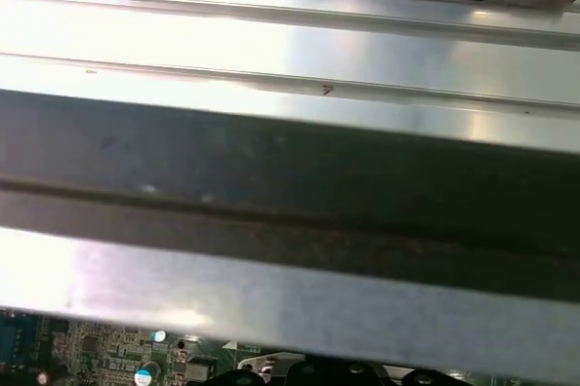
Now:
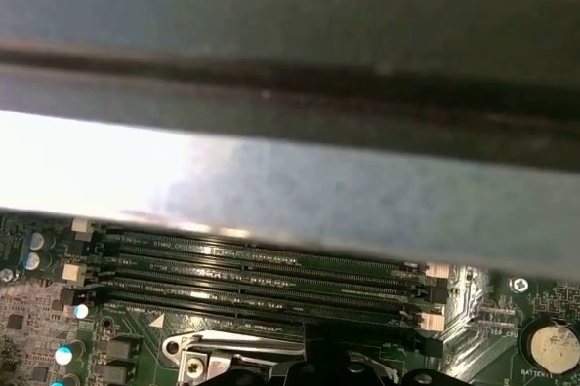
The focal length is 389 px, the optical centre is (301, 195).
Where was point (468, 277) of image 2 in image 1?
hidden
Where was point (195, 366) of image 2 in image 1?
out of view
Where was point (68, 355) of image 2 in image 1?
[148, 378]
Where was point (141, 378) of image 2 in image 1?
out of view
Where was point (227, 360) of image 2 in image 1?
hidden
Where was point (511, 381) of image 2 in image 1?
out of view
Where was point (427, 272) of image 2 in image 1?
hidden
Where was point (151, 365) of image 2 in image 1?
hidden
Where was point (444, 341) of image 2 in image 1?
hidden
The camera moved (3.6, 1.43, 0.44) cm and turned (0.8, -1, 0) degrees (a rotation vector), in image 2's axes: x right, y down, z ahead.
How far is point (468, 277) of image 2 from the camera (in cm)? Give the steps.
Match in image 1: hidden, so can't triangulate
Estimated depth ≈ 16.6 cm
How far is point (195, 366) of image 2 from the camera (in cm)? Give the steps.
Match in image 1: out of view, so can't triangulate
Estimated depth ≈ 16.7 cm
